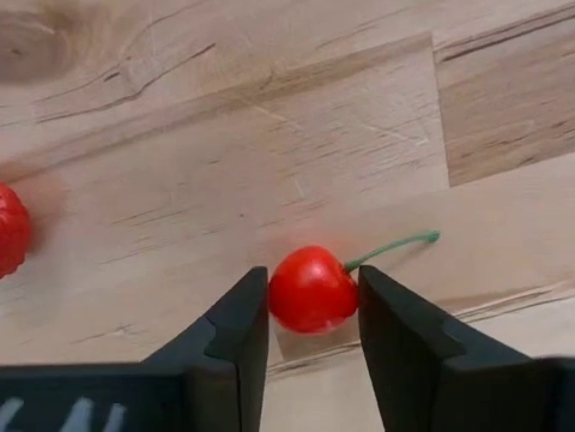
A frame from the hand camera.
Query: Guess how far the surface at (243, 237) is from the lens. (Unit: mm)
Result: 115 millimetres
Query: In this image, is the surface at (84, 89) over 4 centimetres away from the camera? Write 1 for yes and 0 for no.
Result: 1
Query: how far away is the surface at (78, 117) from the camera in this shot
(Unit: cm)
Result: 9.9 centimetres
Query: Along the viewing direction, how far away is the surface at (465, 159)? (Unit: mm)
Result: 114 millimetres
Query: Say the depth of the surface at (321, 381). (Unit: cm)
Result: 13.5 centimetres
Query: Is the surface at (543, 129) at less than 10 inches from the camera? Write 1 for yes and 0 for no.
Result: 1
